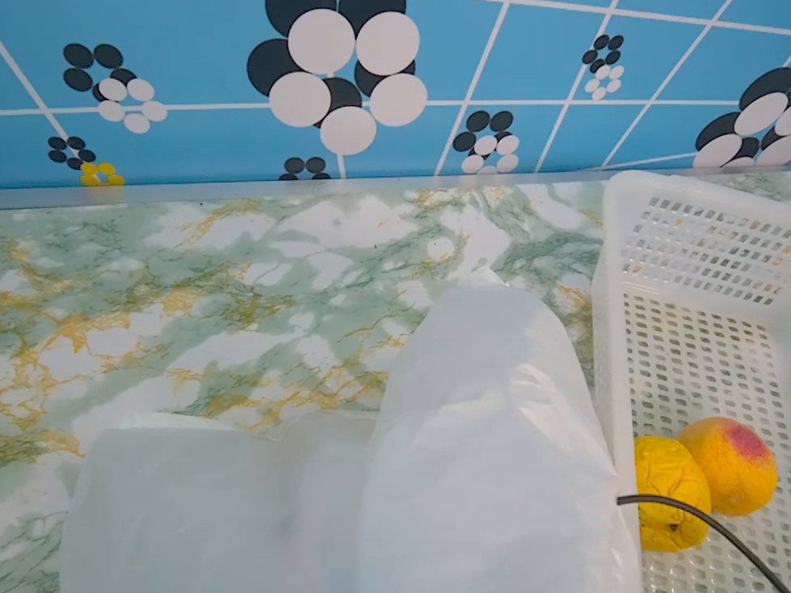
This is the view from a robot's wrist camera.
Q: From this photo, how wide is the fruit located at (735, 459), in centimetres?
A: 4.9 cm
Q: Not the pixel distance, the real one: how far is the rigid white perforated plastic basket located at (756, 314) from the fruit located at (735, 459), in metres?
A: 0.209 m
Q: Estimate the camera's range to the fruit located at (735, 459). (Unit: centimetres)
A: 39.4 cm
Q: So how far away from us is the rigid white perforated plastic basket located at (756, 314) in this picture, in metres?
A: 0.539 m
